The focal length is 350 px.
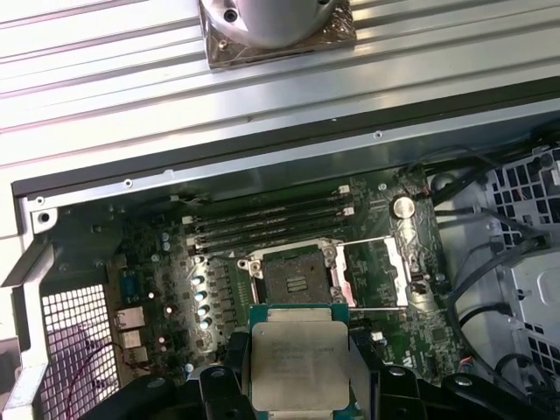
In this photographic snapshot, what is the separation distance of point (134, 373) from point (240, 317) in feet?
0.345

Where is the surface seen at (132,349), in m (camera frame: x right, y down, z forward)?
(-0.131, 0.123, 0.311)

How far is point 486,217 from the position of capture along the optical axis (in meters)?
0.343

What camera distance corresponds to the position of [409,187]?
334mm

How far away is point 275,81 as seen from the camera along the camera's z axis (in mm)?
370

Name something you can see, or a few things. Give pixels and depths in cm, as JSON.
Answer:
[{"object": "cpu cover", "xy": [381, 272], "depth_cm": 32.8}]

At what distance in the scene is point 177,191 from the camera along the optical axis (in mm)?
281

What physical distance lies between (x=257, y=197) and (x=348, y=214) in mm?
87

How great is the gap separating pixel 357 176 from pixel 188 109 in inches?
7.50

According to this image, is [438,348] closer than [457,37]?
Yes

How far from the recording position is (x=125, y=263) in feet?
1.014

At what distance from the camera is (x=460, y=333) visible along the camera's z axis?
31.4 cm

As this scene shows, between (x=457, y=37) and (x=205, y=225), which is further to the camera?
(x=457, y=37)

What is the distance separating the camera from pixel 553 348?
296 millimetres

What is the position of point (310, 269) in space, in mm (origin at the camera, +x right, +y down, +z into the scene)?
(30, 53, 326)

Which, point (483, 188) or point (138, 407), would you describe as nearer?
point (138, 407)

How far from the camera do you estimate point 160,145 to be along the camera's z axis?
14.44 inches

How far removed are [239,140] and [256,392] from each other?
4.89 inches
